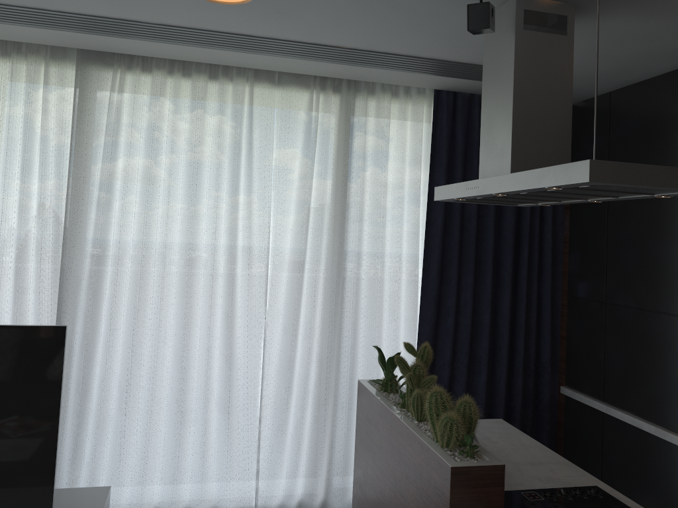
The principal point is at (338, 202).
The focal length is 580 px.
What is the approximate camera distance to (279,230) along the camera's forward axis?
11.1 ft

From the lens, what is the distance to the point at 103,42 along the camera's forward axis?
2988mm

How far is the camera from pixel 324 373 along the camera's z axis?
3.41m

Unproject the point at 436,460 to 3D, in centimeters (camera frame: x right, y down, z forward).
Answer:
(30, 81, 182)

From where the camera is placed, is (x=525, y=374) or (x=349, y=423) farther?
(x=525, y=374)

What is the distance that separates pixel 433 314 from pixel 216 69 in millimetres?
1932

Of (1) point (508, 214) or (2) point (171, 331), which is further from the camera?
(1) point (508, 214)

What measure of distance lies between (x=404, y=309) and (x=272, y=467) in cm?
118

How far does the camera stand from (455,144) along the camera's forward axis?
143 inches

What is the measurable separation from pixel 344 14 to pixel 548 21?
81 centimetres

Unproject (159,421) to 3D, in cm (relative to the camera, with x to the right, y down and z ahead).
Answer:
(-99, 121, 322)

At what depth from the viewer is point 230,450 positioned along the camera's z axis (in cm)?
325

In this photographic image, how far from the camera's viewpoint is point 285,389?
3.33m

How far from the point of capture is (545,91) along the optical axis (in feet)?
7.14

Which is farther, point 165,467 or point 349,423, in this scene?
point 349,423

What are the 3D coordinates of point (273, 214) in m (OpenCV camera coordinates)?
(-0.38, 0.07, 3.40)

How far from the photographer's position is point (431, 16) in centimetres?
243

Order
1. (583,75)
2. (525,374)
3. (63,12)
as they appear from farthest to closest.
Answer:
1. (525,374)
2. (583,75)
3. (63,12)

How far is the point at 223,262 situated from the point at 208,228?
0.70 feet

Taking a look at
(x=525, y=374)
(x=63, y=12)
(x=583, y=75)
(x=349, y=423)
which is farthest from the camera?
(x=525, y=374)

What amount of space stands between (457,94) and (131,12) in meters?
1.98

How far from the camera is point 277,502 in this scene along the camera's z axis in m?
3.33

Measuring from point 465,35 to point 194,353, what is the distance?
2.21m
